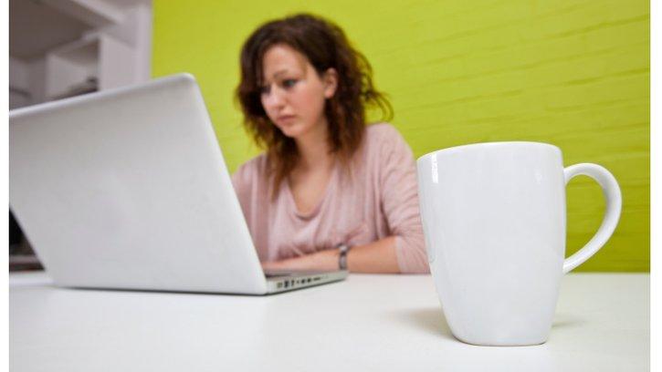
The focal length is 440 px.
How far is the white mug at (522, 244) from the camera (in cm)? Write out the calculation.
Opposite edges: (419, 208), (621, 208)
Real size ≈ 12.7 cm
Size in pixels = 621 - 419 = 202 px
Distance = focal length * real size / size in pixels = 440 * 12.7 / 202 = 27.7 cm
